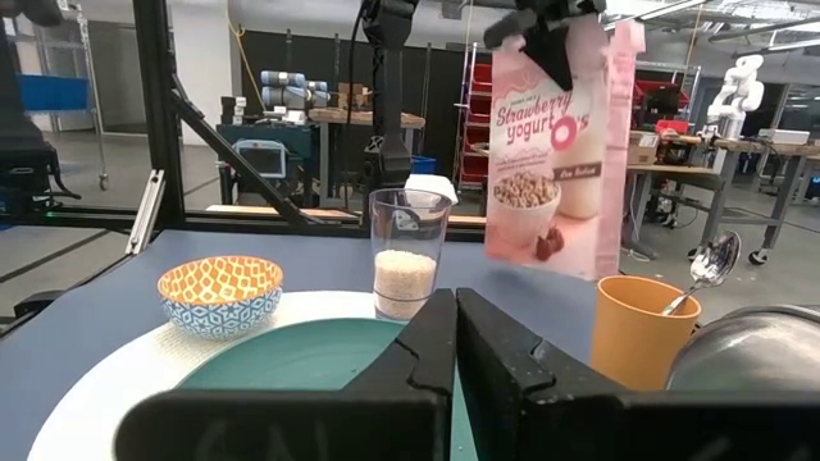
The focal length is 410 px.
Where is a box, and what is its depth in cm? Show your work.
Pixel: (645, 140)
Edges: (642, 164), (644, 132)
Apparent span = sqrt((644 - 642)^2 + (164 - 132)^2) = 32 px
True span: about 23.7 cm
Depth = focal length * true span / apparent span = 410 * 23.7 / 32 = 303.7 cm
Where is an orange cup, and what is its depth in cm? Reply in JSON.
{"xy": [638, 337], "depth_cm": 33.0}
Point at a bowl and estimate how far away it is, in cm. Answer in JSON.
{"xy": [221, 290], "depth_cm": 45.9}
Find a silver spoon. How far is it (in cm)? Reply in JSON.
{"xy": [715, 258], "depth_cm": 34.1}
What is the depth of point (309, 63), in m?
4.60
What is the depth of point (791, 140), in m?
3.08
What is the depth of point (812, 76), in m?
4.70
